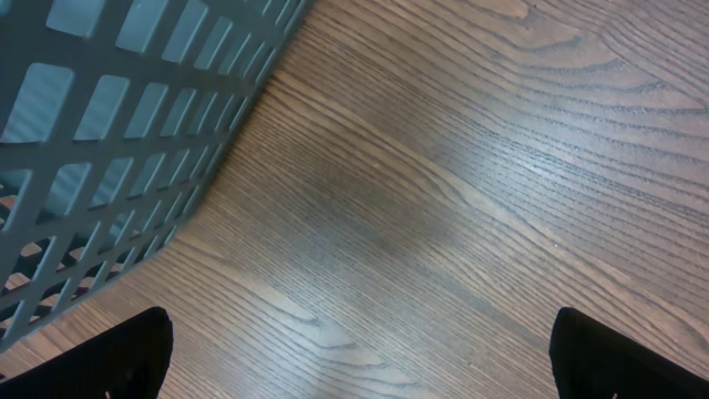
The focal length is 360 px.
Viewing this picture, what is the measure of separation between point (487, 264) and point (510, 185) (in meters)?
0.062

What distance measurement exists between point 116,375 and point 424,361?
265mm

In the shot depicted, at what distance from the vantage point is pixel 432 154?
0.883 ft

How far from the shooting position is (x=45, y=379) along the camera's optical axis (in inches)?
2.39

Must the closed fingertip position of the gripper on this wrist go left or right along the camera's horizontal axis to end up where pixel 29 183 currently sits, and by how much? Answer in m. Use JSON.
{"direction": "left", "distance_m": 0.117}

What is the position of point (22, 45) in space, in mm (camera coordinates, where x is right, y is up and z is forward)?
(-93, 43, 100)

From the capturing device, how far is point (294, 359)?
0.318 meters

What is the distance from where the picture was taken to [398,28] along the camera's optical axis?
10.20 inches

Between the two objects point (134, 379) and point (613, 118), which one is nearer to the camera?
point (134, 379)

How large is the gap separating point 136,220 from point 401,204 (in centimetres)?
18.2

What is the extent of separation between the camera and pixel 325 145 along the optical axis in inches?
11.07

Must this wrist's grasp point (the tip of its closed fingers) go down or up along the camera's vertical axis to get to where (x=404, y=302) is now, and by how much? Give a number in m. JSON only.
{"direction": "down", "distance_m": 0.048}

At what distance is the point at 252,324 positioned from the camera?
1.046 ft

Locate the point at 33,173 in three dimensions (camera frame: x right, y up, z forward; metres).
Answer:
(-0.116, 0.010, 0.128)

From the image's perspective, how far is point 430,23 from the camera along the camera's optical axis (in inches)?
10.04

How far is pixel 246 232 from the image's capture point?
11.98 inches

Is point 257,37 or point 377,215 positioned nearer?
point 257,37

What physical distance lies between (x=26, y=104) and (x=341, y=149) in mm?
277

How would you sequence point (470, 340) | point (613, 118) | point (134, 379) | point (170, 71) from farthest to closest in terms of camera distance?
point (470, 340) → point (613, 118) → point (170, 71) → point (134, 379)

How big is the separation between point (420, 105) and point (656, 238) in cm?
19.3

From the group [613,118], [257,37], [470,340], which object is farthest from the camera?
[470,340]

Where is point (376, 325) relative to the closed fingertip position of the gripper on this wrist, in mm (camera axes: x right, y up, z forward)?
(18, -70, 204)

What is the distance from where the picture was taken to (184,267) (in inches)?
12.61

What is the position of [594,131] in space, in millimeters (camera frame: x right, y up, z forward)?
(167, 48, 249)

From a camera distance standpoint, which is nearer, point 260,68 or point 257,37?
point 257,37

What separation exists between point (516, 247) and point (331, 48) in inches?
8.04

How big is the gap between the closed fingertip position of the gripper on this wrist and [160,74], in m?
0.140
